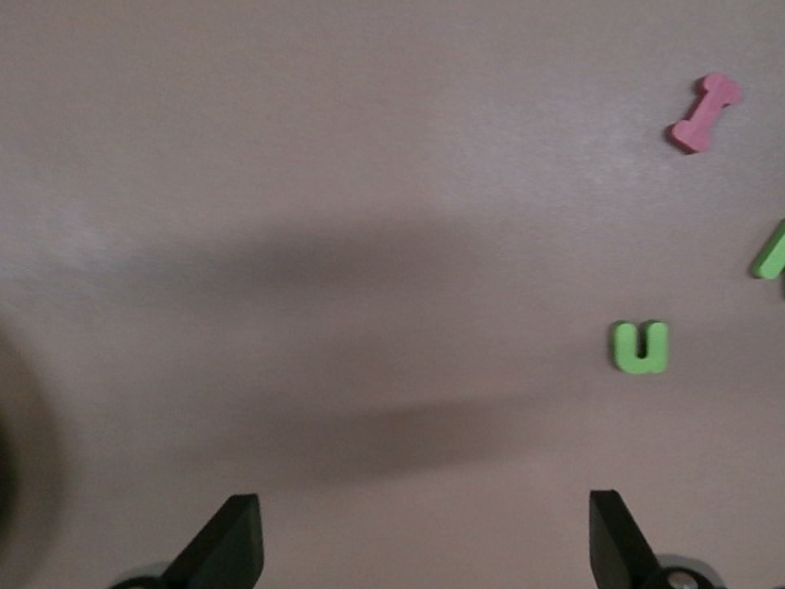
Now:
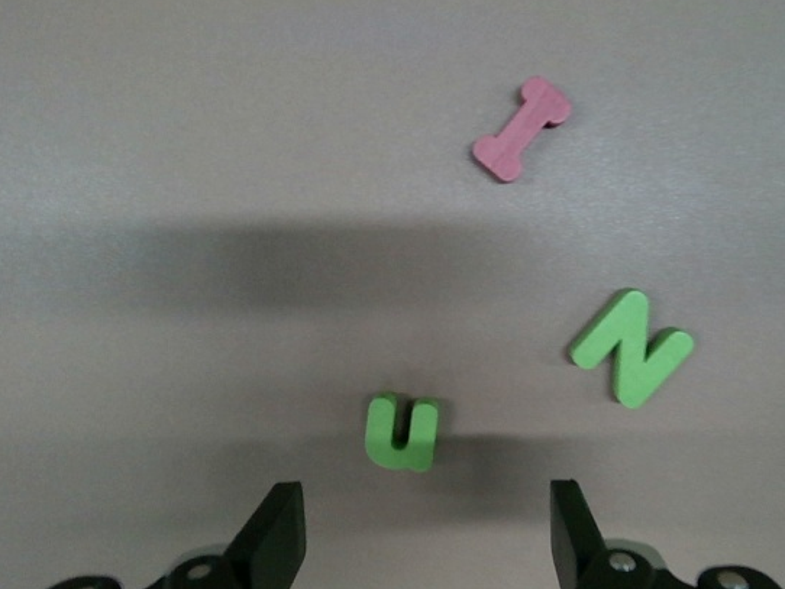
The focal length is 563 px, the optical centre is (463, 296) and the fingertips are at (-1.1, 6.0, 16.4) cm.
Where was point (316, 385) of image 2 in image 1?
[571, 322]
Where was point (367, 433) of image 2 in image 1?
[616, 351]
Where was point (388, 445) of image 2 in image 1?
[634, 356]
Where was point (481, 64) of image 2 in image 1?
[667, 68]
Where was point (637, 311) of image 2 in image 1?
out of view
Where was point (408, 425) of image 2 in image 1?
[646, 339]
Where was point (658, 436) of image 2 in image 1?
out of view
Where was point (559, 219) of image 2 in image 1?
[737, 173]
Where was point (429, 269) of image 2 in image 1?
[644, 224]
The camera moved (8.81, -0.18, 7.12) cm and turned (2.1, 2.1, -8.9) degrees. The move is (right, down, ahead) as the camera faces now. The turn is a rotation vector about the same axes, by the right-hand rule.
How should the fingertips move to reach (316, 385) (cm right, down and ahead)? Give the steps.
Same point in image 1: (571, 322)
Lens distortion: small
Corrected for the turn = (571, 322) rotated by (-2.1, -2.1, 8.9) degrees = (543, 357)
Shift in x = 543 - 316 = 227 px
Pixels from centre = 543 - 463 = 80 px
Depth = (focal length * move right - pixels from centre * move ahead) / shift = (563 * 8.81 - 80 * 7.12) / 227 = (4960.03 - 569.6) / 227 = 4390.43 / 227 = 19.3 cm
Right of the camera = (x - centre x) * depth / focal length = (316 - 463) * 19.3 / 563 = -5.0 cm
Down from the camera = (y - centre y) * depth / focal length = (385 - 296) * 19.3 / 563 = 3.1 cm
From the fingertips = (right, down, depth) - fingertips = (-5.0, 3.1, 19.3) - (-1.1, 6.0, 16.4) = (-3.9, -2.9, 2.9) cm
Between the fingers? no
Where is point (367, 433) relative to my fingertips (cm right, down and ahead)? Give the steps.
Same point in image 1: (616, 351)
Lens distortion: small
Corrected for the turn = (616, 351) rotated by (-2.1, -2.1, 8.9) degrees = (583, 393)
Shift in x = 583 - 367 = 216 px
Pixels from centre = 583 - 463 = 120 px
Depth = (focal length * move right - pixels from centre * move ahead) / shift = (563 * 8.81 - 120 * 7.12) / 216 = (4960.03 - 854.4) / 216 = 4105.63 / 216 = 19.0 cm
Right of the camera = (x - centre x) * depth / focal length = (367 - 463) * 19.0 / 563 = -3.2 cm
Down from the camera = (y - centre y) * depth / focal length = (433 - 296) * 19.0 / 563 = 4.6 cm
From the fingertips = (right, down, depth) - fingertips = (-3.2, 4.6, 19.0) - (-1.1, 6.0, 16.4) = (-2.1, -1.4, 2.6) cm
Between the fingers? no
